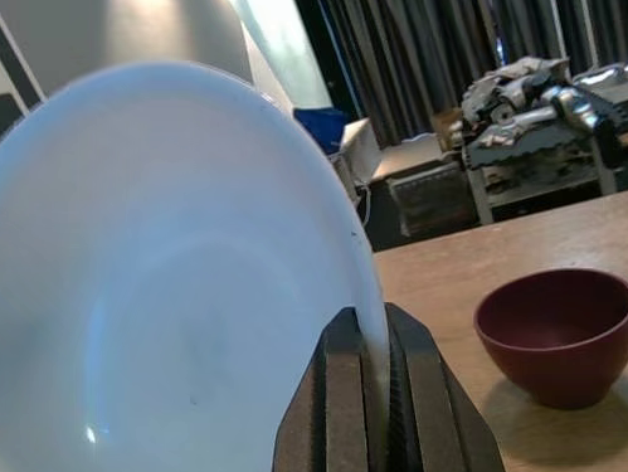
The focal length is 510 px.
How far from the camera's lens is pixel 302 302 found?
12.1 centimetres

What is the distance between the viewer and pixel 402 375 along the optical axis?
79 mm

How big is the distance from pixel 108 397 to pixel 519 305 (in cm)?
31.8

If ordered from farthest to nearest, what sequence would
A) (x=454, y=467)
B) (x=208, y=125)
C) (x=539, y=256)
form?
(x=539, y=256) > (x=208, y=125) > (x=454, y=467)

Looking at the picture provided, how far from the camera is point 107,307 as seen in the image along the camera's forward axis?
0.160m

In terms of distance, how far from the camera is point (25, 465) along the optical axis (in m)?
0.143

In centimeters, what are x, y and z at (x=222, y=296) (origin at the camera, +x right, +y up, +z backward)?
(-2.5, -1.6, -13.7)

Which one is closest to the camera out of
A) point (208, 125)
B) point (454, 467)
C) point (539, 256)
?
point (454, 467)

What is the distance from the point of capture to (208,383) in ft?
0.448

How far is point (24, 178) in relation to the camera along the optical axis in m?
0.142

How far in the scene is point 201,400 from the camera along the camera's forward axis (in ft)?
0.448

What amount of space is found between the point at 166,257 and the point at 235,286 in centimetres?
2.7

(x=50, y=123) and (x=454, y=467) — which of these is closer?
(x=454, y=467)

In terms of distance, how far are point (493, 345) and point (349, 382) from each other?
0.279 m

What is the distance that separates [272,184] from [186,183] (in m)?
0.031

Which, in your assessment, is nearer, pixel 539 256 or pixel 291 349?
pixel 291 349

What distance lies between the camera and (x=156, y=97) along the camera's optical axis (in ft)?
0.406

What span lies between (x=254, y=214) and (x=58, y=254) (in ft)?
0.225

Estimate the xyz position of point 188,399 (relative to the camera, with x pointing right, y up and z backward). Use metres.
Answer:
(-0.035, -0.045, -0.139)

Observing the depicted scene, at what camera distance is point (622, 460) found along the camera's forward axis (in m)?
0.293

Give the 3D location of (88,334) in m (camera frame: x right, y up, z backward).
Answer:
(-0.072, -0.031, -0.160)

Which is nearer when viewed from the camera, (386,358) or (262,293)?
(386,358)
